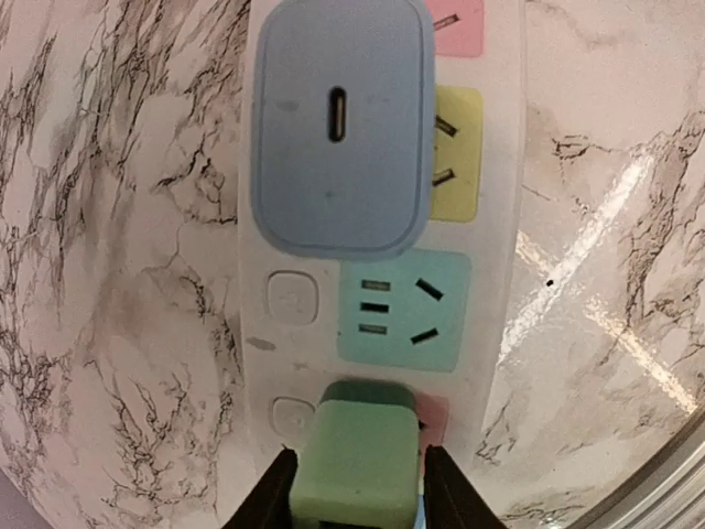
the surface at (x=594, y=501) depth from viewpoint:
0.132 metres.
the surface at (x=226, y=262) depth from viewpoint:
0.140 metres.
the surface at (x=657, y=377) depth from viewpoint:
0.114 metres.
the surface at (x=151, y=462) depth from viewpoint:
0.184 metres.
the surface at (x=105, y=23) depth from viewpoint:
0.127 metres.
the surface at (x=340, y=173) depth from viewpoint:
0.088 metres.
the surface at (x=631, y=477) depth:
0.126 metres.
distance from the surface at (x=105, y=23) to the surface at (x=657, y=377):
0.299 metres.
